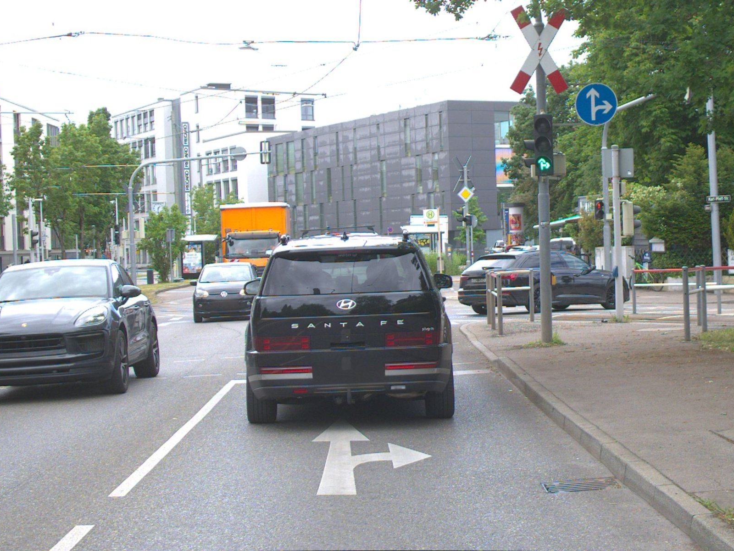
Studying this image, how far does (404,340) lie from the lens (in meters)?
13.2

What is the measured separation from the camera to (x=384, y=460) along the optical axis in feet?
38.8

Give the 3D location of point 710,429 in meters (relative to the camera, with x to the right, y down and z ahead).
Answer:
(2.60, 1.16, 11.84)

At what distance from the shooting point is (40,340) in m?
17.9

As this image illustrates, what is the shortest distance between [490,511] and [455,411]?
401cm

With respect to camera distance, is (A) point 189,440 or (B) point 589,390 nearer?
(A) point 189,440

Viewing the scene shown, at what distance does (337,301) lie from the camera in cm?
1305

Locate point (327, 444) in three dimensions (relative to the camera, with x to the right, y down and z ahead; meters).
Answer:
(-0.33, 1.38, 12.94)

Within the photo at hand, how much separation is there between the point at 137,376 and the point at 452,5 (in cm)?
623

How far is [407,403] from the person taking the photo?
1372 centimetres

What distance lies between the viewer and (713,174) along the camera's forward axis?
50.2 m

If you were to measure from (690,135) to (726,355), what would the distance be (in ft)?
132

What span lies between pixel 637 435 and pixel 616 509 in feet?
8.14

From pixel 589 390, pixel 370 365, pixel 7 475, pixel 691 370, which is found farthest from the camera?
pixel 691 370

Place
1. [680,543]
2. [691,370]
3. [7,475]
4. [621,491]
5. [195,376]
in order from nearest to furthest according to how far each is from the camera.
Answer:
[680,543]
[621,491]
[7,475]
[691,370]
[195,376]

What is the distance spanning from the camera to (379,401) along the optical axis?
1376 centimetres

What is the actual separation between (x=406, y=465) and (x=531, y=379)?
5771 millimetres

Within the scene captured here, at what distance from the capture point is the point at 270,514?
9471 millimetres

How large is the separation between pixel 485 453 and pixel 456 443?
1.73 ft

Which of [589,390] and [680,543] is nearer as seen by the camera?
[680,543]

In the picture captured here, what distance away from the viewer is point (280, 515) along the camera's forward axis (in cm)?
943

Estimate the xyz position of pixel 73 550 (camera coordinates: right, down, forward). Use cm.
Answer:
(-155, 145, 835)

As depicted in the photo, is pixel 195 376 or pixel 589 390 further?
pixel 195 376
